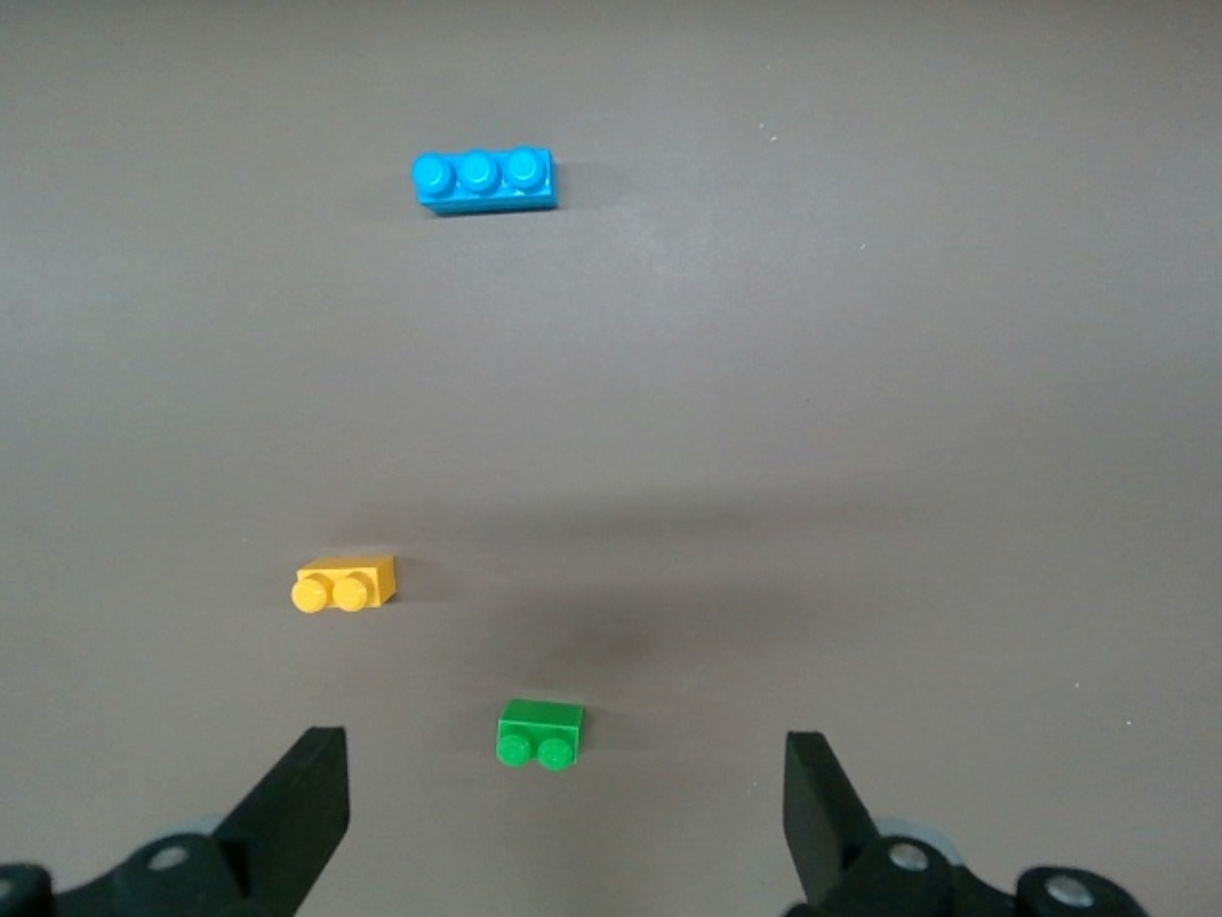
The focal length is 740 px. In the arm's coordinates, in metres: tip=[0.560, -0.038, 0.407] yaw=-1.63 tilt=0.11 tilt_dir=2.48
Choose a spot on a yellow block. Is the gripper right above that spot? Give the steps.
Yellow block: at (346, 585)
Going straight down, the gripper lands at: (635, 453)
Gap right in the picture ≈ -0.213 m
Gap up in the picture ≈ -0.090 m
Picture right, in the arm's axes = (cos(yaw), sin(yaw)) = (cos(-1.63), sin(-1.63)) = (-0.059, -0.998)
Picture up, in the arm's axes = (-sin(yaw), cos(yaw)) = (0.998, -0.059)
Move = gap right × picture right + gap up × picture up = -0.213 × (-0.059, -0.998) + (-0.090) × (0.998, -0.059) = (-0.077, 0.218) m
New position = tip + move = (0.560, -0.038) + (-0.077, 0.218) = (0.483, 0.180) m
Length of the move = √((-0.077)² + 0.218²) = 0.231 m
Lined up (within 0.02 m)? 0.231 ≥ 0.02, so no
